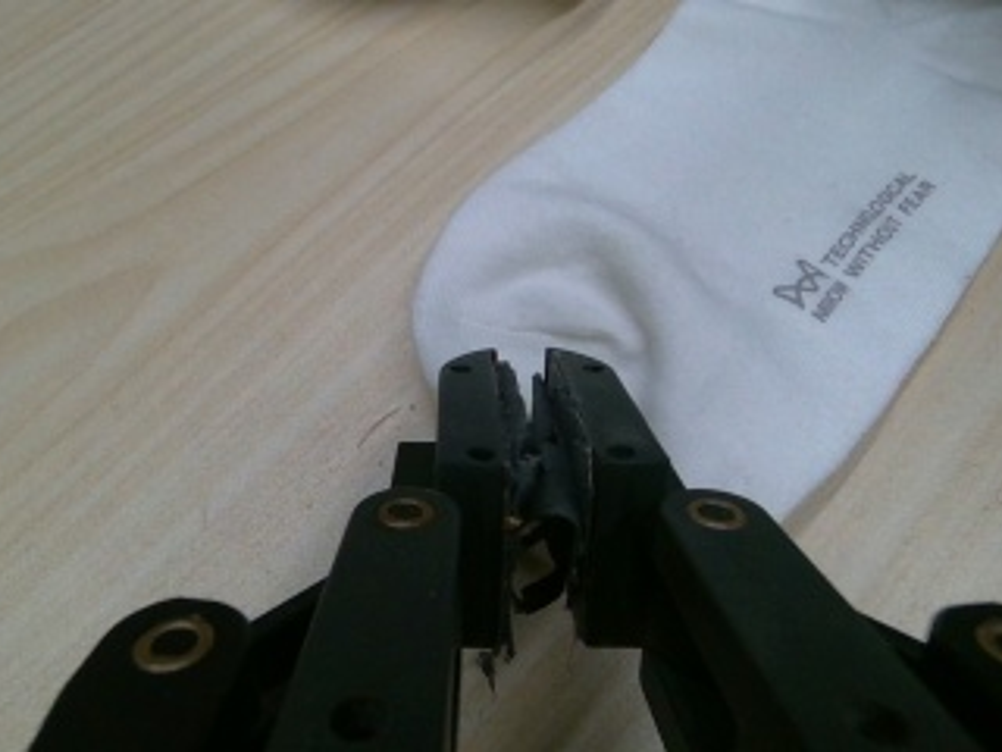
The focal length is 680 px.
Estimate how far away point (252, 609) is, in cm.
10.7
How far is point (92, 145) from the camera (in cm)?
15.5
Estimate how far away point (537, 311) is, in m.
0.110
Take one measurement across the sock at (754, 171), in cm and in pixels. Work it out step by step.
Real size ~ 8.3 cm
Edge pixels: (632, 70), (938, 324)
Apparent size = sqrt((938 - 632)**2 + (324 - 70)**2) = 398 px
